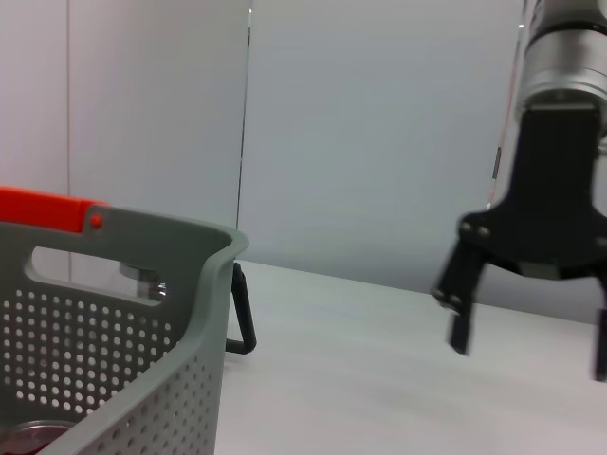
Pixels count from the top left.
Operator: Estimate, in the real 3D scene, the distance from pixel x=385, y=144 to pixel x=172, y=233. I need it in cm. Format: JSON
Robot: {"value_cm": 56.4}
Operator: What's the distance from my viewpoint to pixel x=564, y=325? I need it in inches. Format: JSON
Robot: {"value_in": 31.5}
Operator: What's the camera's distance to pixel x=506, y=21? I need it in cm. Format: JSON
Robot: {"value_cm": 81.0}
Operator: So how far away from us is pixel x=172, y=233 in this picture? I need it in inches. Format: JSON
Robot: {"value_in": 14.9}
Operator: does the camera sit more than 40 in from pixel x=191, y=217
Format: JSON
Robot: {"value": false}
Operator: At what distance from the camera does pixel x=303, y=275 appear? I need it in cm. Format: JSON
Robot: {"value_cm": 90.2}
